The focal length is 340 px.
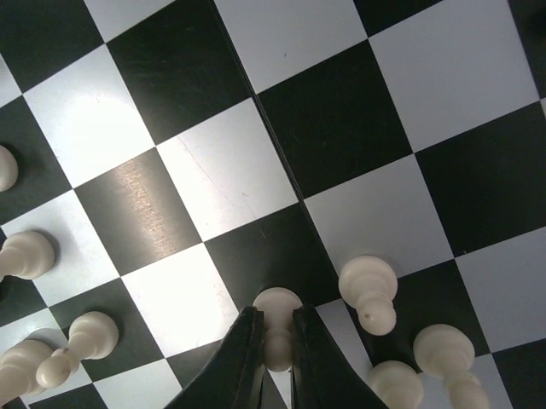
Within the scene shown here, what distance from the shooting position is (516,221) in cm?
8.7

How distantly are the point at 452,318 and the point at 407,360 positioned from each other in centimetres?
1.9

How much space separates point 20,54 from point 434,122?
11.8 cm

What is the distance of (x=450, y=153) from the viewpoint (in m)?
0.086

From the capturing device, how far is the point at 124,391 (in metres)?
0.117

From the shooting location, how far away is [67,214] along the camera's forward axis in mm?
106

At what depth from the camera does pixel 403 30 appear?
0.082 m

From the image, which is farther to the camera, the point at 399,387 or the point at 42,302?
the point at 42,302

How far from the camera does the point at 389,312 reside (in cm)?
7.5

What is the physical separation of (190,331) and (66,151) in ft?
0.224

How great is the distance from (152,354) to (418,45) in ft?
0.402

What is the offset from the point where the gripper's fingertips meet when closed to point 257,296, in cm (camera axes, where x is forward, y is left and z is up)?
(0.6, 0.6, 0.6)

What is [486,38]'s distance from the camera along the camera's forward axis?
80 mm

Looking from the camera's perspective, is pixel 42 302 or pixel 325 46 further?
pixel 42 302

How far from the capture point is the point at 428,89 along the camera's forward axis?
0.084 metres

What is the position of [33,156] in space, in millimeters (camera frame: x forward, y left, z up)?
(103, 75, 15)

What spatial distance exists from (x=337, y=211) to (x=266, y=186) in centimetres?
2.1

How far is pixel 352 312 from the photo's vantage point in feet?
0.324

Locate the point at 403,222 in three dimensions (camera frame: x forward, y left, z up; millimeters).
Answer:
(92, -36, -5)

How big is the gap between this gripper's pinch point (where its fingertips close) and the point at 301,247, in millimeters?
22

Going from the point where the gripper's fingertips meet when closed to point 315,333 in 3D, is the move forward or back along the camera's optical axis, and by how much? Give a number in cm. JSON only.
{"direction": "back", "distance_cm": 2.5}

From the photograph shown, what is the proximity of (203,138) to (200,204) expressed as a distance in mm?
19

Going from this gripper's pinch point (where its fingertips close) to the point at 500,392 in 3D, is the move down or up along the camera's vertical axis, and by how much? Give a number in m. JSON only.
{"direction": "down", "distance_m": 0.022}

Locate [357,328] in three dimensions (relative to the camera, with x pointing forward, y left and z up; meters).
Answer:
(0.100, -0.025, -0.037)
